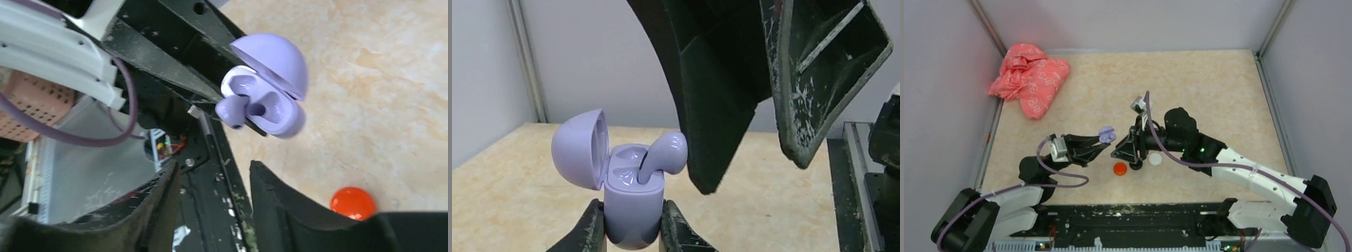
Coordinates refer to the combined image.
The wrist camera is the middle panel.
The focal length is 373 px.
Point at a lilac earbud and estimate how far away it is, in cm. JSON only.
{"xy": [664, 154], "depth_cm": 12.5}
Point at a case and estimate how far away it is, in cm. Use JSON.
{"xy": [630, 200], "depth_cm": 11.7}
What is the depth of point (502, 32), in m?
0.873
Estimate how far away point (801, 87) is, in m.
0.132
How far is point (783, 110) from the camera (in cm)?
12.7
